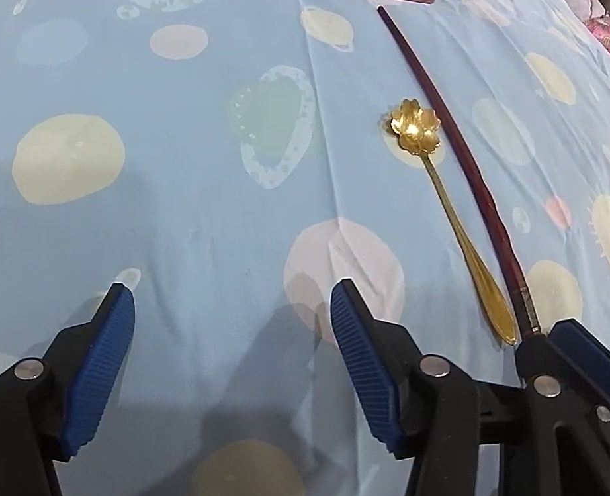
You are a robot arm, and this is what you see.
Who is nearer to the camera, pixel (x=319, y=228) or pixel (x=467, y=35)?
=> Pixel (x=319, y=228).
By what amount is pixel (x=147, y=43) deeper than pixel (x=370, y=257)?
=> Approx. 2.3 cm.
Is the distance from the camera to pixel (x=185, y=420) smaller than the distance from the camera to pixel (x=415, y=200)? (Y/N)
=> Y.
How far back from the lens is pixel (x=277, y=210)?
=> Approx. 15.0 cm.
